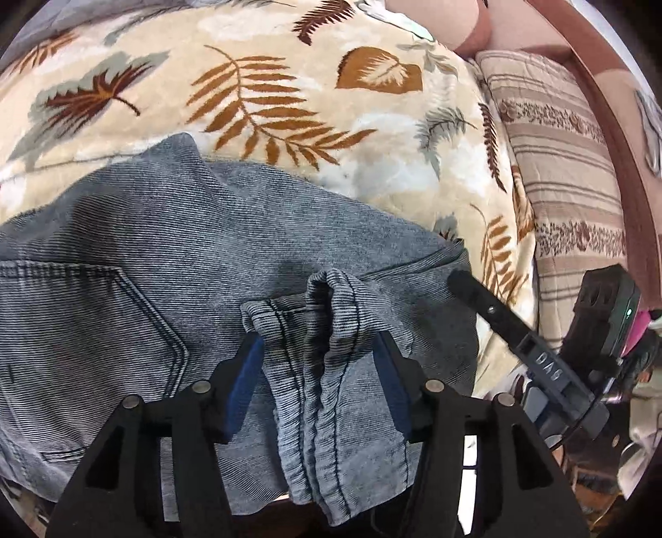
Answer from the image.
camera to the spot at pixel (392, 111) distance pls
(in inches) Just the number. 8.4
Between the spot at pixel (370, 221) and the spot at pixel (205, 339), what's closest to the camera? spot at pixel (205, 339)
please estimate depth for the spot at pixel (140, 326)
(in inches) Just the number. 4.1
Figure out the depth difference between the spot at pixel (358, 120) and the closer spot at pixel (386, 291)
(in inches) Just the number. 1.9
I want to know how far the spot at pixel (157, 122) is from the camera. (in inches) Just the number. 5.4
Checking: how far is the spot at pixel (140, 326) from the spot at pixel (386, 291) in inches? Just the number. 5.6
